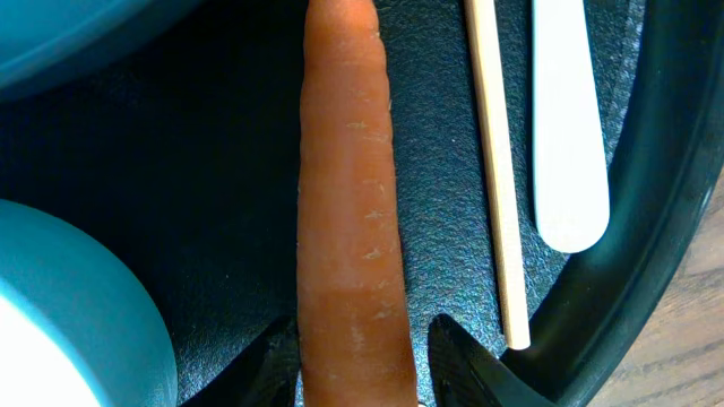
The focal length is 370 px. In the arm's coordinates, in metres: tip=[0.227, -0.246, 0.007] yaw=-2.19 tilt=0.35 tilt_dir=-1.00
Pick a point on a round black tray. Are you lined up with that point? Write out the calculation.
Round black tray: at (634, 284)
Spot straight below the gripper: (361, 333)
Offset right in the image ≈ 0.079 m
Offset up in the image ≈ 0.010 m
Image right, in the arm's axes = (cos(yaw), sin(yaw)) = (cos(-2.19), sin(-2.19)) = (-0.580, -0.814)
Image up, in the arm's axes = (-sin(yaw), cos(yaw)) = (0.814, -0.580)
Move = offset right · image right + offset up · image up = 0.079 · (-0.580, -0.814) + 0.010 · (0.814, -0.580) = (-0.038, -0.070) m
Target = tip + move = (0.227, -0.246) + (-0.038, -0.070) = (0.189, -0.316) m
Distance to move = √((-0.038)² + (-0.070)²) = 0.080 m
Lined up (within 0.02 m)? 0.080 ≥ 0.02, so no
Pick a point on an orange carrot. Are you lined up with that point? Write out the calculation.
Orange carrot: at (345, 204)
Spot straight below the gripper: (361, 333)
Offset right in the image ≈ -0.005 m
Offset up in the image ≈ 0.036 m
Image right, in the arm's axes = (cos(yaw), sin(yaw)) = (cos(-2.19), sin(-2.19)) = (-0.580, -0.814)
Image up, in the arm's axes = (-sin(yaw), cos(yaw)) = (0.814, -0.580)
Move = offset right · image right + offset up · image up = -0.005 · (-0.580, -0.814) + 0.036 · (0.814, -0.580) = (0.032, -0.017) m
Target = tip + move = (0.227, -0.246) + (0.032, -0.017) = (0.259, -0.263) m
Distance to move = √(0.032² + (-0.017)²) = 0.036 m
Lined up (within 0.02 m)? 0.036 ≥ 0.02, so no
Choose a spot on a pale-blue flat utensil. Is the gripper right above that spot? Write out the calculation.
Pale-blue flat utensil: at (568, 136)
Spot straight below the gripper: (361, 333)
Offset right in the image ≈ 0.059 m
Offset up in the image ≈ 0.052 m
Image right, in the arm's axes = (cos(yaw), sin(yaw)) = (cos(-2.19), sin(-2.19)) = (-0.580, -0.814)
Image up, in the arm's axes = (-sin(yaw), cos(yaw)) = (0.814, -0.580)
Move = offset right · image right + offset up · image up = 0.059 · (-0.580, -0.814) + 0.052 · (0.814, -0.580) = (0.008, -0.078) m
Target = tip + move = (0.227, -0.246) + (0.008, -0.078) = (0.235, -0.324) m
Distance to move = √(0.008² + (-0.078)²) = 0.078 m
Lined up (within 0.02 m)? 0.078 ≥ 0.02, so no
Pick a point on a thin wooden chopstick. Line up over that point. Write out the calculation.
Thin wooden chopstick: at (498, 170)
Spot straight below the gripper: (361, 333)
Offset right in the image ≈ 0.039 m
Offset up in the image ≈ 0.043 m
Image right, in the arm's axes = (cos(yaw), sin(yaw)) = (cos(-2.19), sin(-2.19)) = (-0.580, -0.814)
Image up, in the arm's axes = (-sin(yaw), cos(yaw)) = (0.814, -0.580)
Move = offset right · image right + offset up · image up = 0.039 · (-0.580, -0.814) + 0.043 · (0.814, -0.580) = (0.012, -0.057) m
Target = tip + move = (0.227, -0.246) + (0.012, -0.057) = (0.239, -0.303) m
Distance to move = √(0.012² + (-0.057)²) = 0.058 m
Lined up to begin with (within 0.02 m)? 0.058 ≥ 0.02, so no
